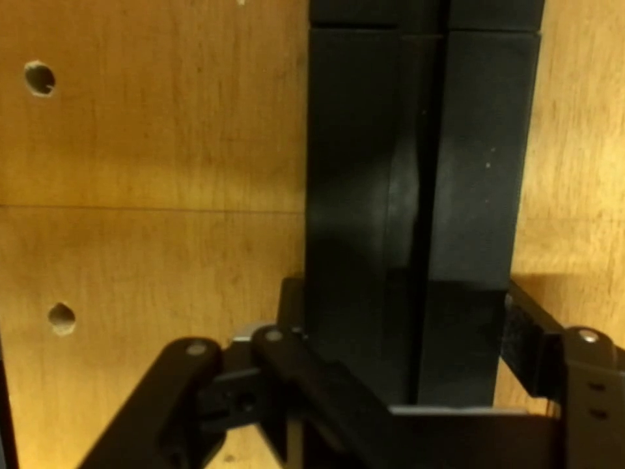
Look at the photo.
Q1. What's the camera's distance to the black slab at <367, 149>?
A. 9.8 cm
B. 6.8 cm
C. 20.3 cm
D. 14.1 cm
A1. D. 14.1 cm

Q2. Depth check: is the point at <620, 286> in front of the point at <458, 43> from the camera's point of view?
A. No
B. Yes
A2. A. No

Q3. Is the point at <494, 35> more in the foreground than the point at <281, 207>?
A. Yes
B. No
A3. A. Yes

